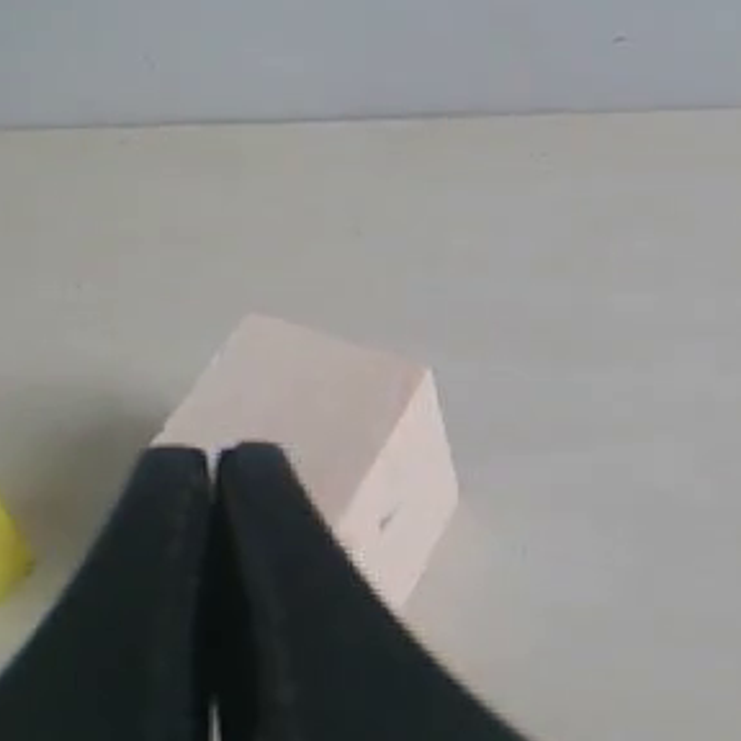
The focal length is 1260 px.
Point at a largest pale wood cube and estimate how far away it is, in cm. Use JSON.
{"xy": [351, 410], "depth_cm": 45.5}
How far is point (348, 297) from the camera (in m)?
0.597
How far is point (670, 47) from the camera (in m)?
0.610
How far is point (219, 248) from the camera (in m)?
0.645
